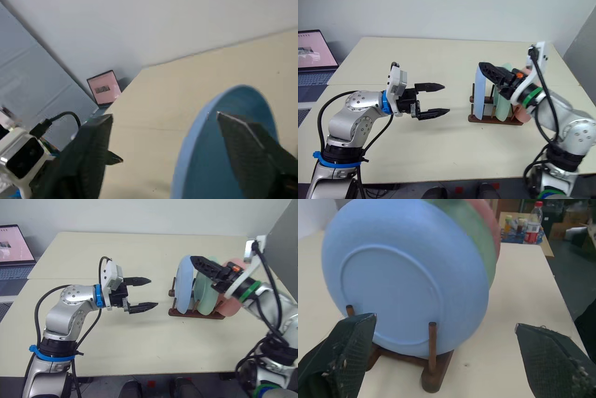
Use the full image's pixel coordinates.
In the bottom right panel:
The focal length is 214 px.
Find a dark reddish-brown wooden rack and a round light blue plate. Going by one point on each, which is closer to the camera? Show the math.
Dark reddish-brown wooden rack: at (435, 370), depth ≈ 23.2 cm
Round light blue plate: at (405, 276), depth ≈ 17.0 cm
Compare the depths: 17.0 < 23.2
Closer: round light blue plate
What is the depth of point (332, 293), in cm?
21.4
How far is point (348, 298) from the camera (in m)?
0.206
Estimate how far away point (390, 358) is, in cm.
28.9
